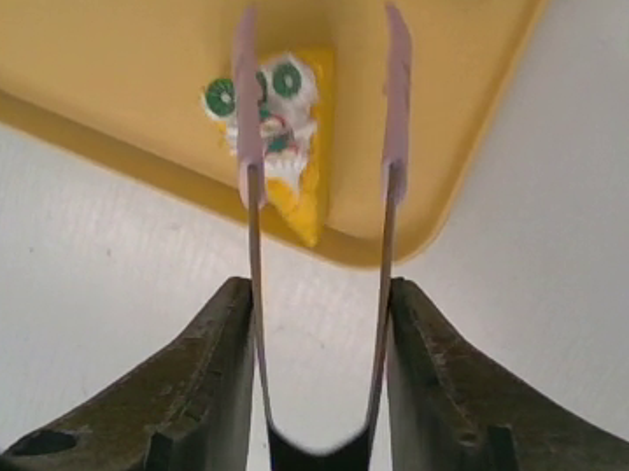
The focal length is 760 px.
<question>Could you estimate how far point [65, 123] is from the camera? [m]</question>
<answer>About 0.319 m from the camera.</answer>
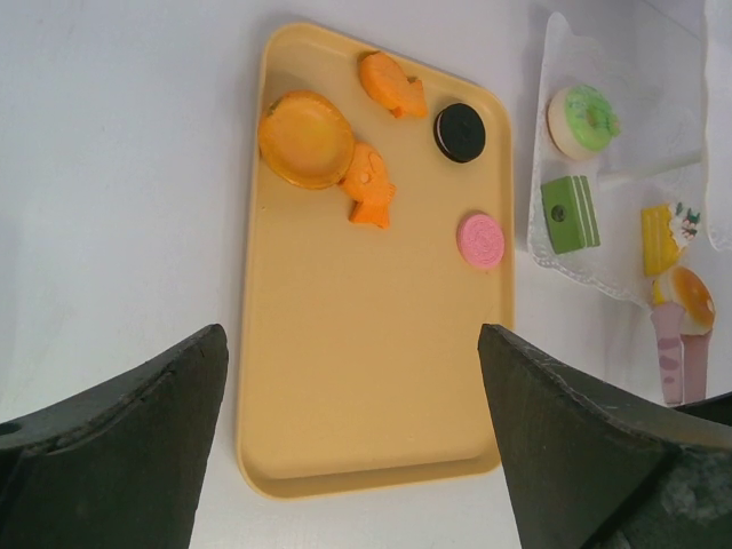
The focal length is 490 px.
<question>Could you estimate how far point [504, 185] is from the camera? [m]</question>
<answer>About 0.423 m from the camera.</answer>
